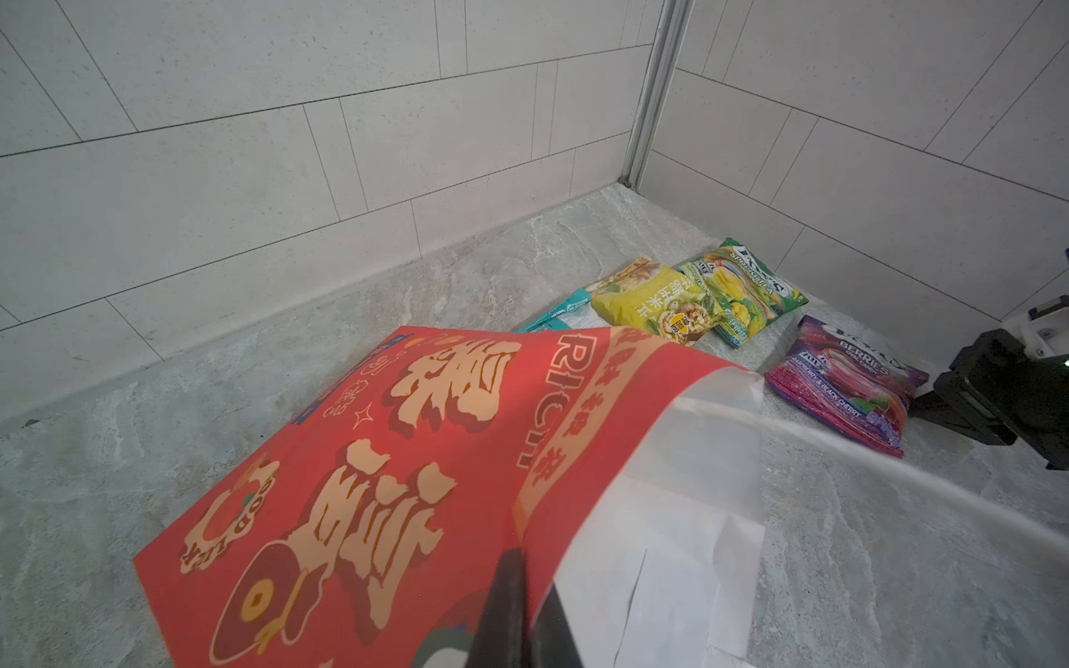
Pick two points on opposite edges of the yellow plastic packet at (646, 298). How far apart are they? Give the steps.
Real span ≈ 14.6 cm
Edges: (604, 279), (711, 327)
Apparent span = √((711 − 604)² + (327 − 279)²) = 117 px
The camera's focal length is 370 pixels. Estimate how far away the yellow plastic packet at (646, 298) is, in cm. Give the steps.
Depth = focal length × real span / apparent span = 370 × 14.6 / 117 = 46.2 cm
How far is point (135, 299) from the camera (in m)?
0.378
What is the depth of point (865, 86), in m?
0.484
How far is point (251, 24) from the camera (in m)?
0.327
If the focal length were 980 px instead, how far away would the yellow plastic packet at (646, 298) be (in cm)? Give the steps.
Depth = focal length × real span / apparent span = 980 × 14.6 / 117 = 122.3 cm
